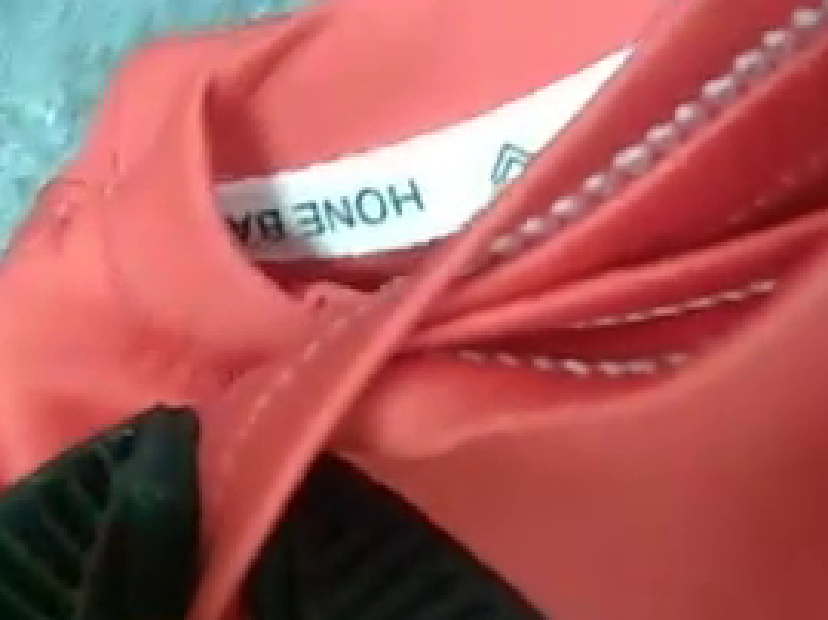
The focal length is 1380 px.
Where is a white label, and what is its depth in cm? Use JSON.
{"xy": [378, 201], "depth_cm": 13.7}
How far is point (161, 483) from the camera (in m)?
0.119
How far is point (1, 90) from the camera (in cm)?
14.7
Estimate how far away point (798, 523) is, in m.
0.143
